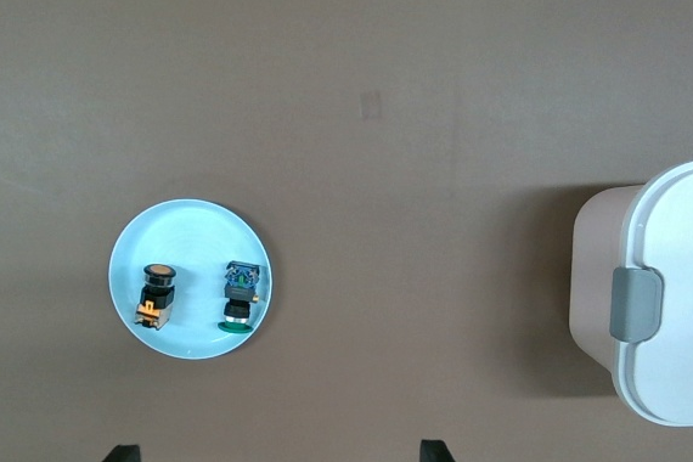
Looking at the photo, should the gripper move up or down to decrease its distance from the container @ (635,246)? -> up
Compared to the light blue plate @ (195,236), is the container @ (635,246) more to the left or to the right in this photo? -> right
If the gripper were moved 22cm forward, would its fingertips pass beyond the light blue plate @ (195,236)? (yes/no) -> no
